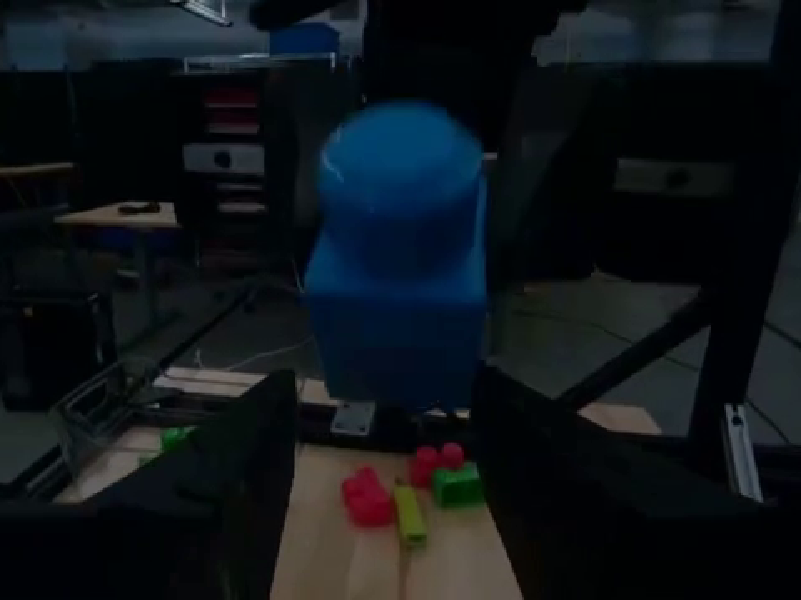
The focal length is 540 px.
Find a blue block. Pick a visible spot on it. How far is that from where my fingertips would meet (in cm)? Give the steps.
Where the fingertips would meet: pixel (391, 399), depth ≈ 11.0 cm
Blue block: pixel (394, 282), depth ≈ 9.0 cm
Forward = object depth - fingertip depth = 9.0 - 11.0 = -2.0 cm
Right of the fingertips ≈ -0.1 cm
Down from the fingertips ≈ -2.3 cm
Straight-line distance = sqrt(forward^2 + right^2 + down^2) = sqrt((-2.0)^2 + (-0.1)^2 + (-2.3)^2) = 3.0 cm
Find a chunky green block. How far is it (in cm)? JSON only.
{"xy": [458, 484], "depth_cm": 58.5}
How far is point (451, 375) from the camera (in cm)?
10.3
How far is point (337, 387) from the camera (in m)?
0.112
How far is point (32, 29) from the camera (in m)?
3.915
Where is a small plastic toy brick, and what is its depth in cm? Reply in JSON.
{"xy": [409, 515], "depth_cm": 55.2}
